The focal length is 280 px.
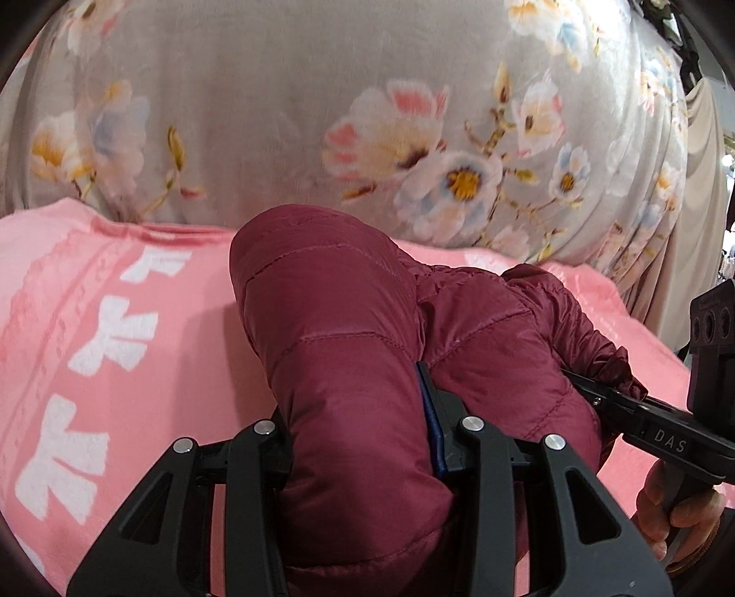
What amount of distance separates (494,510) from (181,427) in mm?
207

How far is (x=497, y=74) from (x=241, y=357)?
54.0cm

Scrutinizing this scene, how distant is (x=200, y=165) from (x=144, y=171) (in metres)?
0.095

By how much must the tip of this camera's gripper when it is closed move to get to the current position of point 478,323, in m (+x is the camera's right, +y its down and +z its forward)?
(0.056, -0.022, 0.003)

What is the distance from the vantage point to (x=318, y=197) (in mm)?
404

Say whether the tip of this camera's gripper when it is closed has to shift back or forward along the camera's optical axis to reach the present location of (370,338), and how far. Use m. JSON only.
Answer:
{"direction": "back", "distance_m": 0.040}

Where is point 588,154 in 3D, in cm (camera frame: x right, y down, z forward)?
(53.3, -34.9, 45.6)

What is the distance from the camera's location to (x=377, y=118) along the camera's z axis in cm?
33.1

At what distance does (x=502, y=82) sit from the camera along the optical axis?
32.8 cm

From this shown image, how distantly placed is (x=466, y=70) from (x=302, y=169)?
11.70 inches

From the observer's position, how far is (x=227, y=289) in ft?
0.984

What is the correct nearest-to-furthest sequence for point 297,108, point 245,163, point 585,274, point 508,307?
point 508,307 < point 297,108 < point 245,163 < point 585,274

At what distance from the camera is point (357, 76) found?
0.926 ft

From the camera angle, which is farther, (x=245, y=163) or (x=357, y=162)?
(x=357, y=162)

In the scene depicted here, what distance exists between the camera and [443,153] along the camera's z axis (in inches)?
15.85

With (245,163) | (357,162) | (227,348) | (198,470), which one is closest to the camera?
(198,470)

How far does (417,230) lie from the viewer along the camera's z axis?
0.511m

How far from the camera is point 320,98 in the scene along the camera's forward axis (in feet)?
0.961

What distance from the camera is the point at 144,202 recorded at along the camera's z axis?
318mm

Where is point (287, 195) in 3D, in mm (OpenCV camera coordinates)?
(-120, -152, 388)

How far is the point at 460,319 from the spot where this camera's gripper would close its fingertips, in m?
0.053

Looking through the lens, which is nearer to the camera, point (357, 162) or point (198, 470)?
point (198, 470)

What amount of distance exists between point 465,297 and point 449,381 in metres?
0.057

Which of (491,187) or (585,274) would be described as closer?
(491,187)

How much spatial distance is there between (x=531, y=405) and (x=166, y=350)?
280 millimetres

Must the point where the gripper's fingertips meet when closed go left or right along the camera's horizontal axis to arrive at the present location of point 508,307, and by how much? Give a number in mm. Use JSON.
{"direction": "right", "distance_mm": 79}

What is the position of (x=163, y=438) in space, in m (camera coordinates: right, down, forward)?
(-0.147, 0.100, 0.144)
